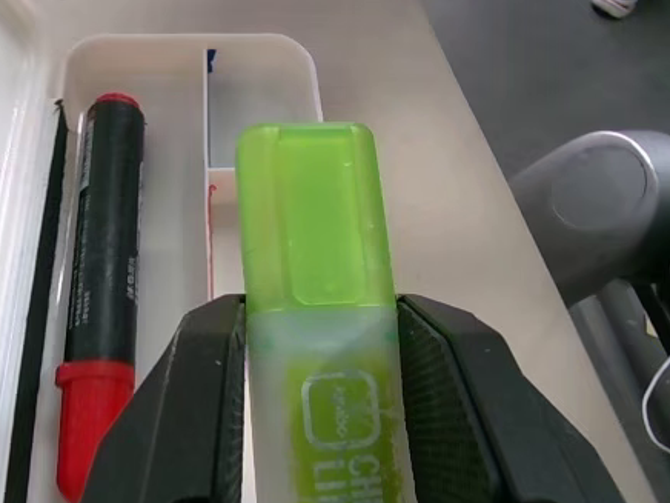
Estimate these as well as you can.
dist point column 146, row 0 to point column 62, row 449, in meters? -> 0.200m
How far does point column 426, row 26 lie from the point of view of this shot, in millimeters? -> 276mm
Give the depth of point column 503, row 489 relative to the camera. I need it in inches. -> 2.4in
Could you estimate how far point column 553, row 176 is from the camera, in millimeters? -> 366mm
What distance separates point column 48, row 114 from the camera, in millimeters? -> 202mm
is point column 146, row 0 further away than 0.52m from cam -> No
